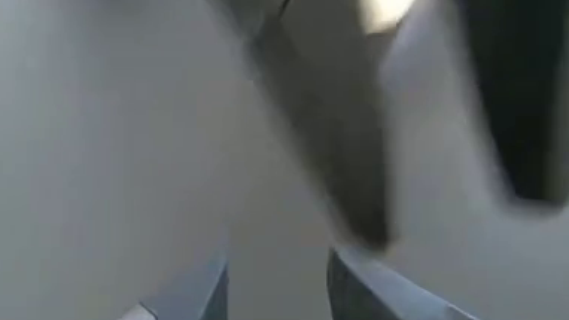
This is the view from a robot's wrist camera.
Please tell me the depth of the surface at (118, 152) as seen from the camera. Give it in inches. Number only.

10.0

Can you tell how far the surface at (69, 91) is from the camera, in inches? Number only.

11.0

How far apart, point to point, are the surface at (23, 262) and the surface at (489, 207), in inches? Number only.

9.6

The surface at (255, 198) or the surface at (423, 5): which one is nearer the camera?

surface at (255, 198)

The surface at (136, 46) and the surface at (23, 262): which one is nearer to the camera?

surface at (23, 262)

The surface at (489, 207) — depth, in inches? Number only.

11.0

